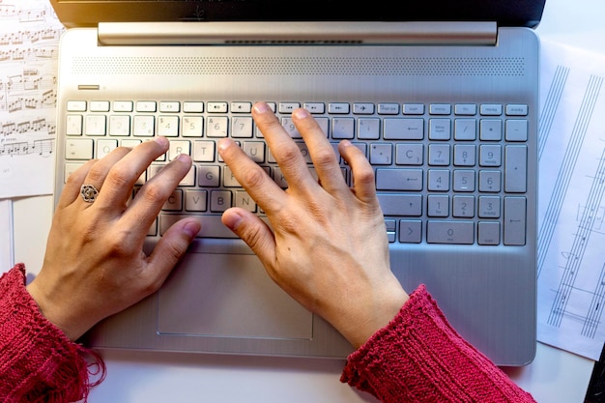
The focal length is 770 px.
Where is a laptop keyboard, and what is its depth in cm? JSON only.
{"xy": [396, 139], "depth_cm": 56.7}
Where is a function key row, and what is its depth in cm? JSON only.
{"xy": [310, 108], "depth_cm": 57.0}
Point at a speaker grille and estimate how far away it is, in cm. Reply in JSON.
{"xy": [296, 65], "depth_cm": 57.5}
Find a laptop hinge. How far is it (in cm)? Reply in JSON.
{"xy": [296, 33], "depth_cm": 57.4}
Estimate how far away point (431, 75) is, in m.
0.57
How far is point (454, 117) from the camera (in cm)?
56.6
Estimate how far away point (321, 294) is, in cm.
53.9
